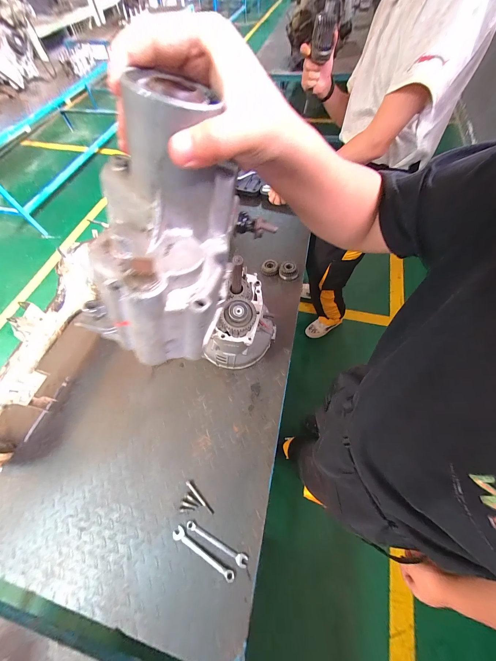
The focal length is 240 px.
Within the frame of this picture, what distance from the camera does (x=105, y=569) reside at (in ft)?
1.999

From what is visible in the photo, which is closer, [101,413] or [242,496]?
[242,496]

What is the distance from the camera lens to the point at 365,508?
0.401m

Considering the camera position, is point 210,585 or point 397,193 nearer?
point 397,193

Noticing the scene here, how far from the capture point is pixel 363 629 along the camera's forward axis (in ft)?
3.397

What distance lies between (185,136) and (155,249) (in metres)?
0.075

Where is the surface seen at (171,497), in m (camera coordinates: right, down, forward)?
(-0.214, 0.468, 0.665)

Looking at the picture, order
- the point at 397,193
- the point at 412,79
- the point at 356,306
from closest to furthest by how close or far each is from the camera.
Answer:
the point at 397,193
the point at 412,79
the point at 356,306

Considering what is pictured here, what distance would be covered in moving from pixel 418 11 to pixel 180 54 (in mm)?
786

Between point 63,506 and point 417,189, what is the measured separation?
1073mm

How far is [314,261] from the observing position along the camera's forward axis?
3.831 ft

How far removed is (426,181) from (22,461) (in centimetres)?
118.4

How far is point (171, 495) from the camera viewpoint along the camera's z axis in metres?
0.666

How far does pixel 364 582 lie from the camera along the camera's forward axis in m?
1.102

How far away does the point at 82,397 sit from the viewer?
81.7cm

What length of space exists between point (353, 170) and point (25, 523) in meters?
1.122

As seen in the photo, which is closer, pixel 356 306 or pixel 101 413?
pixel 101 413

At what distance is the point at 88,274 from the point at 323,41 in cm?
103.2

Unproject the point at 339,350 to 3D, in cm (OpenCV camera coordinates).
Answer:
(60.1, 12.9, 155.8)

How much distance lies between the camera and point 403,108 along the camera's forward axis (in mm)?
594

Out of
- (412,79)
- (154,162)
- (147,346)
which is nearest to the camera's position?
(154,162)

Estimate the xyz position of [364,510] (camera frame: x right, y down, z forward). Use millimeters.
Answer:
(199, 307, 404)

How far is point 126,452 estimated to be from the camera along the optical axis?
0.738m
